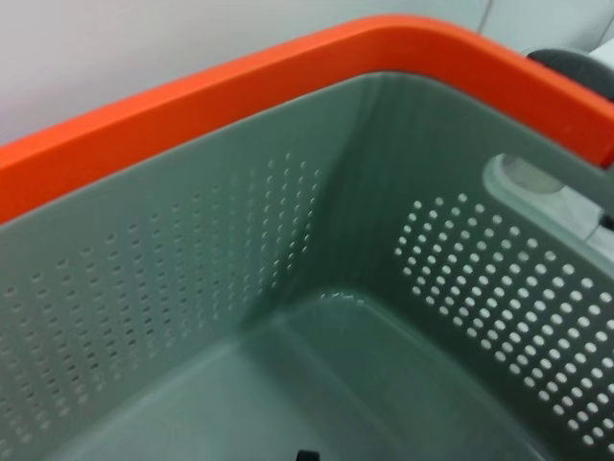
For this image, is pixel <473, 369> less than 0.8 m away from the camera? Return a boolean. True
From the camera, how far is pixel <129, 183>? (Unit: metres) The camera is 0.221 m from pixel <129, 183>.
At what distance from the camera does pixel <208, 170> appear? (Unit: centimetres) Depth: 24.6 cm.
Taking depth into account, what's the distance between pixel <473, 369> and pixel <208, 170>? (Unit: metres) My estimate is 0.214 m.
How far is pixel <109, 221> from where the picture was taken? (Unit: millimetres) About 226 mm from the camera.
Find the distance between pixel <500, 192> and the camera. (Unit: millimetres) 291 mm.
